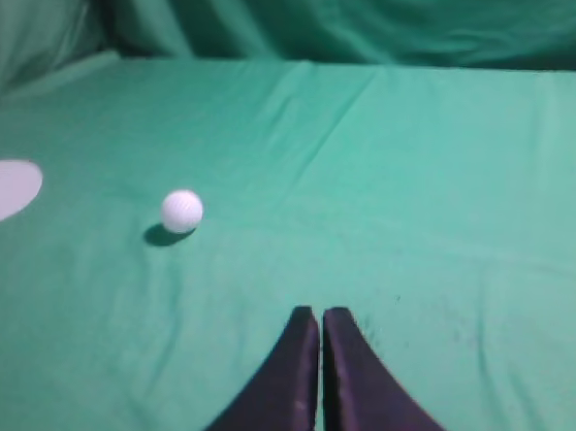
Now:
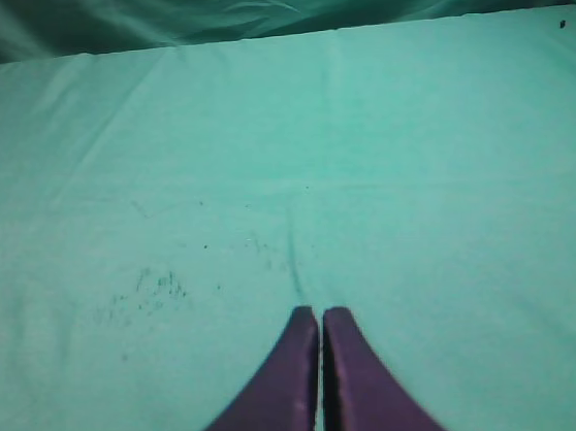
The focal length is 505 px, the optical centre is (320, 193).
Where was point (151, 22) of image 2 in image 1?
[368, 38]
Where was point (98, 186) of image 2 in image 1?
[309, 207]
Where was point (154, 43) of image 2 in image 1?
[368, 60]
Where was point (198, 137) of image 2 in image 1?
[400, 175]
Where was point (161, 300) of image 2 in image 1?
hidden
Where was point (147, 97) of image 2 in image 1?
[357, 120]
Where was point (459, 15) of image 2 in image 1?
out of view
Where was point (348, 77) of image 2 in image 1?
[563, 136]
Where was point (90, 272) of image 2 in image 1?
[298, 294]
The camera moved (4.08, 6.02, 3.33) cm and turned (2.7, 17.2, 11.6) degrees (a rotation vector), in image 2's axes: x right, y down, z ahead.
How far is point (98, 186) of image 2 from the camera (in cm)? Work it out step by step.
Same point in image 1: (309, 207)
Lens distortion: small
Corrected for the turn = (309, 207) rotated by (-2.7, -17.2, -11.6) degrees = (158, 250)
Parallax in y = 250 − 186 = 64 px
Pixels from centre = 250 − 193 = 57 px
Depth = (focal length × move down − pixels from centre × move ahead) / parallax = (505 × 6.02 − 57 × 3.33) / 64 = (3040.1 − 189.81) / 64 = 2850.29 / 64 = 44.5 cm
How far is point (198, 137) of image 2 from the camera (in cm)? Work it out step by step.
Same point in image 1: (400, 175)
Lens distortion: small
Corrected for the turn = (400, 175) rotated by (-2.7, -17.2, -11.6) degrees = (245, 199)
Parallax in y = 199 − 137 = 62 px
Pixels from centre = 199 − 193 = 6 px
Depth = (focal length × move down − pixels from centre × move ahead) / parallax = (505 × 6.02 − 6 × 3.33) / 62 = (3040.1 − 19.98) / 62 = 3020.12 / 62 = 48.7 cm
